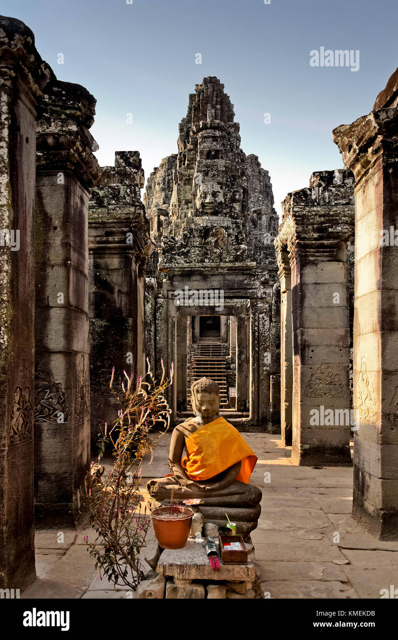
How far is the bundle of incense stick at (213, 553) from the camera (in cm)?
284.8
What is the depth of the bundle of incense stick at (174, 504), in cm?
318.0
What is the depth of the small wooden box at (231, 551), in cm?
281.8
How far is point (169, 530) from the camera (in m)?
3.002
